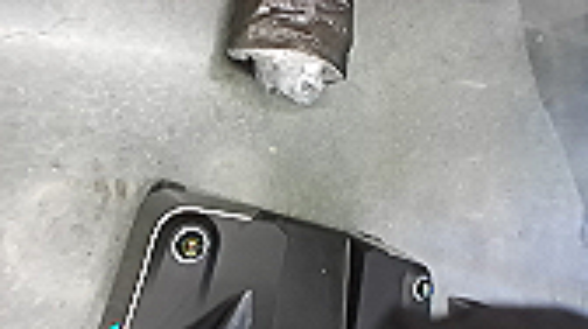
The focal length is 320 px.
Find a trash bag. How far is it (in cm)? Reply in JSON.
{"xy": [292, 29], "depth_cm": 70.0}
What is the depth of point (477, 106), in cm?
134.8
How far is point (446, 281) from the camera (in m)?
1.262
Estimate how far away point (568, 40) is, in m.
1.710
